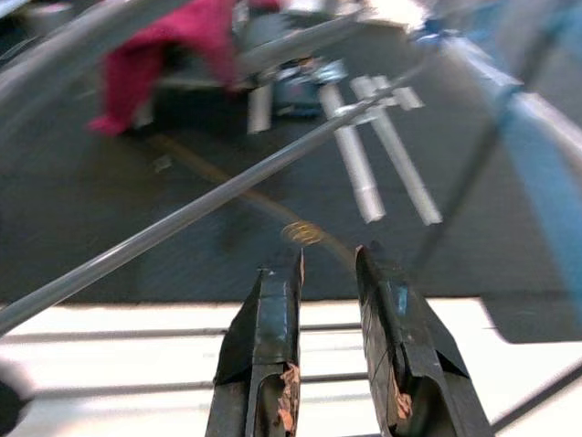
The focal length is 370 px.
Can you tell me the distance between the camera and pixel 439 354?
68 mm

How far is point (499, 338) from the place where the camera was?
0.977m

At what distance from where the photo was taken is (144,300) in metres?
0.908

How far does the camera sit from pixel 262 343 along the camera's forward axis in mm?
67

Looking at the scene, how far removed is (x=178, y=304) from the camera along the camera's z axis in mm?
917

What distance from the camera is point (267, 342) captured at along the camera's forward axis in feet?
0.221

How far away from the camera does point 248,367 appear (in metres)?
0.065

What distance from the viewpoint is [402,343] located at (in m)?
0.068

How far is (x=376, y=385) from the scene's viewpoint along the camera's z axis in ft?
0.250
